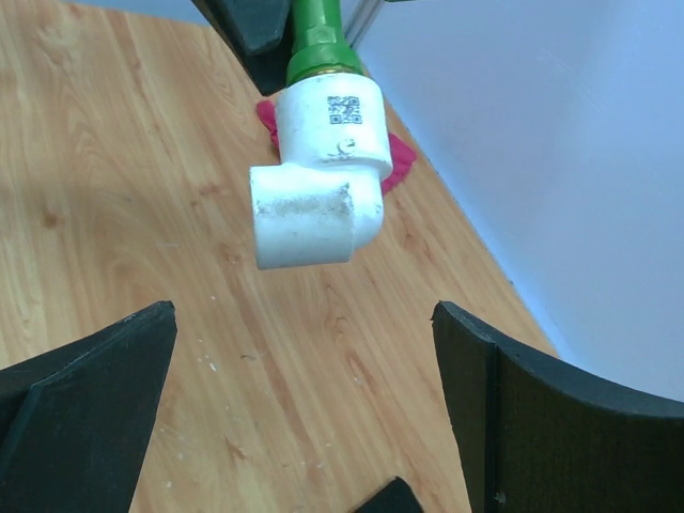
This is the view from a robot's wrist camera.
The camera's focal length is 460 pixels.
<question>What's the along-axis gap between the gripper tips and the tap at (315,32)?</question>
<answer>Close to 7.5 cm.</answer>
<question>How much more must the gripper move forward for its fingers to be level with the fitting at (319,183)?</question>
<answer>Roughly 2.5 cm.</answer>
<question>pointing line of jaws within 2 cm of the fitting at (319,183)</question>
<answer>no</answer>
